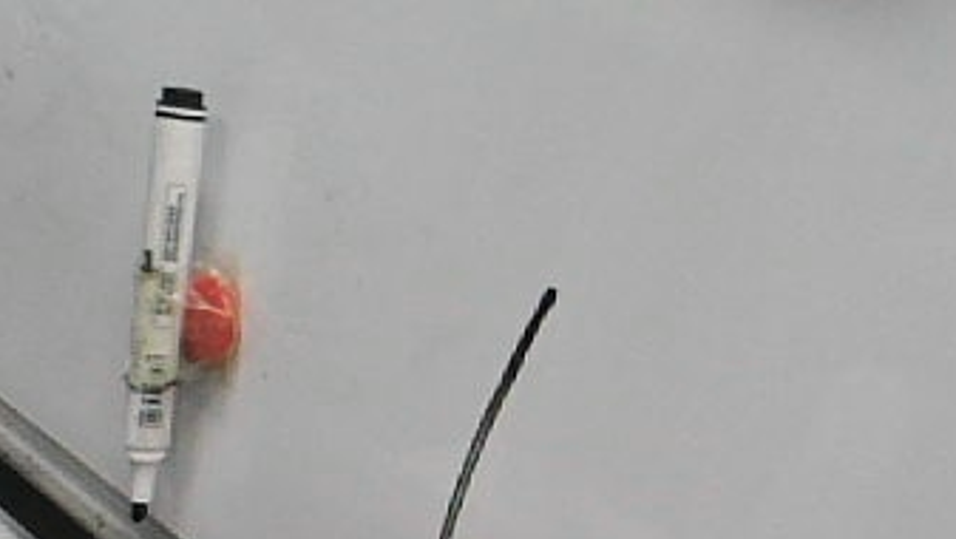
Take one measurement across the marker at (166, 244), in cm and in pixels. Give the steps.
Real size ≈ 14.2 cm
Edge pixels: (136, 520), (183, 89)
Apparent size = √((183 − 136)² + (520 − 89)²) = 434 px
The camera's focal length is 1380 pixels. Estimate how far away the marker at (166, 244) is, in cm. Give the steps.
Distance = focal length × real size / apparent size = 1380 × 14.2 / 434 = 45.2 cm
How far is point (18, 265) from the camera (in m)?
0.520
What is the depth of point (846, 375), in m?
0.292
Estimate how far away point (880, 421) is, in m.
0.287
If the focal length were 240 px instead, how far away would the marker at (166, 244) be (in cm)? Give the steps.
Distance = focal length × real size / apparent size = 240 × 14.2 / 434 = 7.9 cm
